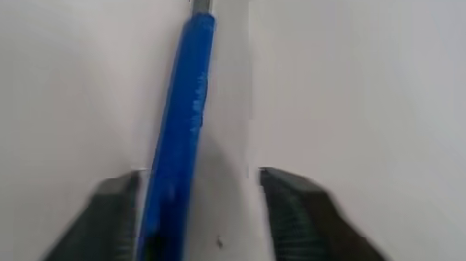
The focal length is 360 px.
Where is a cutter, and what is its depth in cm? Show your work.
Pixel: (181, 146)
Endpoints: (154, 157), (194, 163)
Size in the image = √((194 - 154)² + (163 - 157)²) = 40 px
Real size ≈ 1.3 cm
Distance from the camera = focal length × real size / size in the image = 360 × 1.3 / 40 = 11.7 cm
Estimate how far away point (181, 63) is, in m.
0.127
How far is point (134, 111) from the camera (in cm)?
13.6
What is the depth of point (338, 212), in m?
0.075
